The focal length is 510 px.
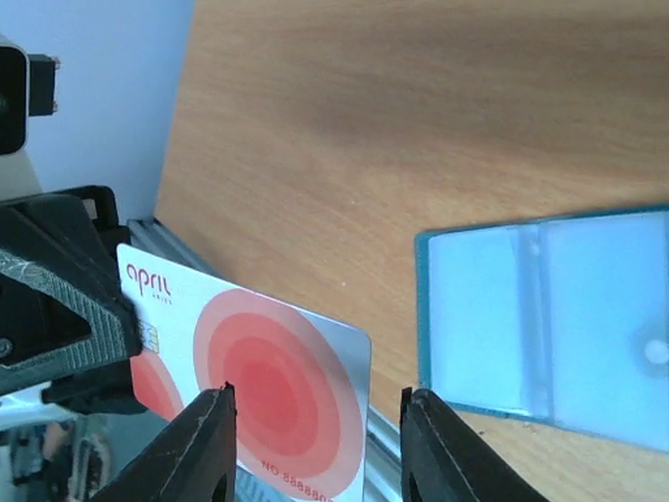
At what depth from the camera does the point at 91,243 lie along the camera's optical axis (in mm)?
172

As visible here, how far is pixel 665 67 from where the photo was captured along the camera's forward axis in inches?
8.89

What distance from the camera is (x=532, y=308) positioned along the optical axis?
0.259 m

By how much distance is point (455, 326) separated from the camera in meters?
0.294

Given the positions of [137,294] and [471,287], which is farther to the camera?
[471,287]

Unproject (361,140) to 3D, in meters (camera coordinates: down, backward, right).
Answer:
(-0.081, -0.371, 0.020)

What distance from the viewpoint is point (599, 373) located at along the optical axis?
0.227 metres

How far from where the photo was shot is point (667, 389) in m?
0.205

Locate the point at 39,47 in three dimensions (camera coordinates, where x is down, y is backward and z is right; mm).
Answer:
(-241, -580, -349)

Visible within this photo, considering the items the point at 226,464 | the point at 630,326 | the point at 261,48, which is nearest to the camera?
the point at 226,464

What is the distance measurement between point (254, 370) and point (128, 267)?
5.0 cm

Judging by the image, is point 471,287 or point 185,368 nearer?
point 185,368

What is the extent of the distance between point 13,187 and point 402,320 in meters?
0.234

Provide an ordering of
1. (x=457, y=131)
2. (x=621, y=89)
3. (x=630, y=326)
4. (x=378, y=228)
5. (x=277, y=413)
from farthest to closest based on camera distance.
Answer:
(x=378, y=228) → (x=457, y=131) → (x=621, y=89) → (x=630, y=326) → (x=277, y=413)

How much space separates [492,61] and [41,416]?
42.7 cm

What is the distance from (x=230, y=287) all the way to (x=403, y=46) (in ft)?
0.908

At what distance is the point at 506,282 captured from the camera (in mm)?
271

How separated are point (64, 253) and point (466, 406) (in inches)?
8.62

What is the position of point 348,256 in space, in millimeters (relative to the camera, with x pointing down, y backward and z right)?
(4, -379, 10)

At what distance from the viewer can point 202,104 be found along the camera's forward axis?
1.878 ft

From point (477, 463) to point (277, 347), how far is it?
0.059 m

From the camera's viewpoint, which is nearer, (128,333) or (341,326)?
(341,326)

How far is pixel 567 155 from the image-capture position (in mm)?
258
